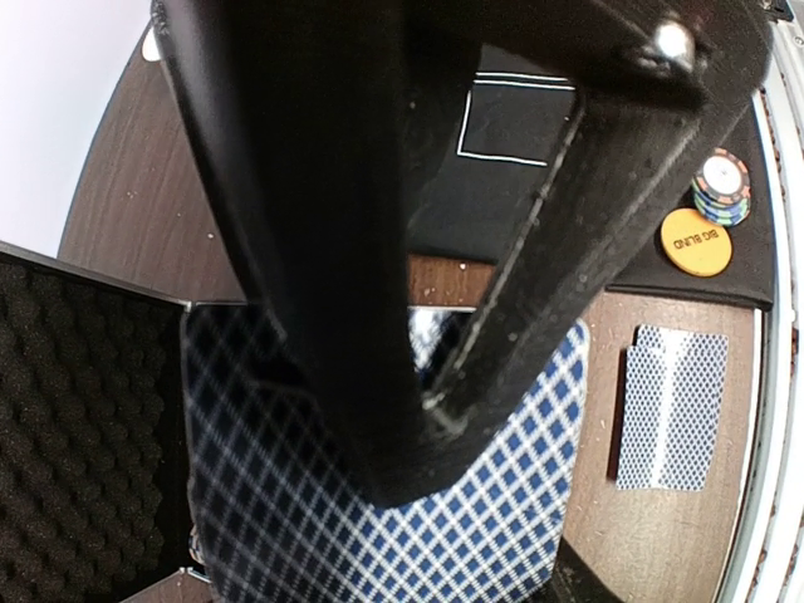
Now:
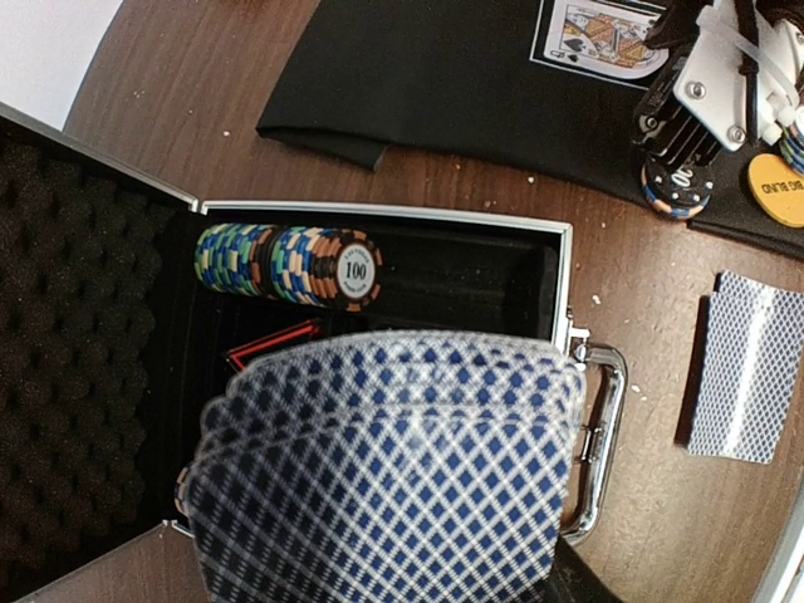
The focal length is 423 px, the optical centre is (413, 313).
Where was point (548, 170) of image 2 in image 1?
[477, 256]
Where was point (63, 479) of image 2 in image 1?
[96, 534]
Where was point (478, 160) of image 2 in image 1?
[416, 254]
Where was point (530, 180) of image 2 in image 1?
[462, 266]
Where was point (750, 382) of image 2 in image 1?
[669, 420]
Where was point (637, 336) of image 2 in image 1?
hidden
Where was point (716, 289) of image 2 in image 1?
[634, 343]
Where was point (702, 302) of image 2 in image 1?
[622, 355]
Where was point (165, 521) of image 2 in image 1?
[181, 569]
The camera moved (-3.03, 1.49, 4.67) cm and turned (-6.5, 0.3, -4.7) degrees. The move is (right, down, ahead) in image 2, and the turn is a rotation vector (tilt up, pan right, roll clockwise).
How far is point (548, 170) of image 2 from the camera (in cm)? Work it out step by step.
Match in image 1: (477, 256)
Lens distortion: too large to triangulate
Estimated depth ≈ 20.8 cm
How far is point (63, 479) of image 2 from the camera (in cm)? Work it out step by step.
Match in image 1: (96, 534)
Lens distortion: too large to triangulate
Estimated depth ≈ 14.7 cm
